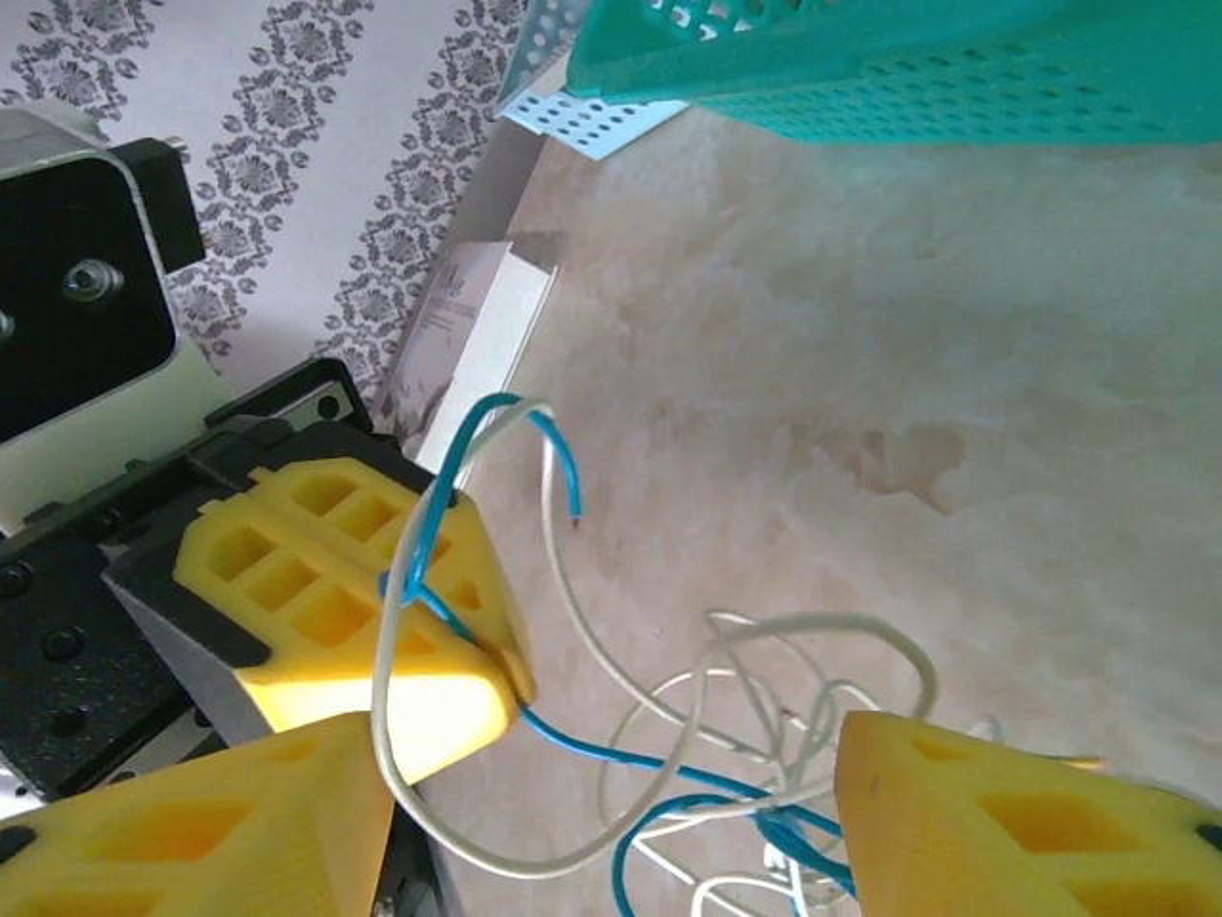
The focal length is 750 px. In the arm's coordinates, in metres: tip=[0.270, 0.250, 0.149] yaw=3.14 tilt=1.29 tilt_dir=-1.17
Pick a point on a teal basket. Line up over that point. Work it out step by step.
Teal basket: at (850, 62)
Going straight down, the gripper lands at: (1128, 853)
Error right in the picture ≈ 0.046 m (measured in the arm's xy plane; from this camera angle, the point appears left of the landing spot)
Error up in the picture ≈ 0.139 m
Picture right, in the arm's axes = (cos(yaw), sin(yaw)) = (cos(3.14), sin(3.14)) = (-1.000, 0.002)
Picture up, in the arm's axes = (-sin(yaw), cos(yaw)) = (-0.002, -1.000)
Move = error right × picture right + error up × picture up = 0.046 × (-1.000, 0.002) + 0.139 × (-0.002, -1.000) = (-0.046, -0.139) m
Goal = tip + move = (0.270, 0.250) + (-0.046, -0.139) = (0.224, 0.111) m
Length of the move = √((-0.046)² + (-0.139)²) = 0.146 m
Lined up before the move (within 0.02 m)? 0.146 ≥ 0.02, so no
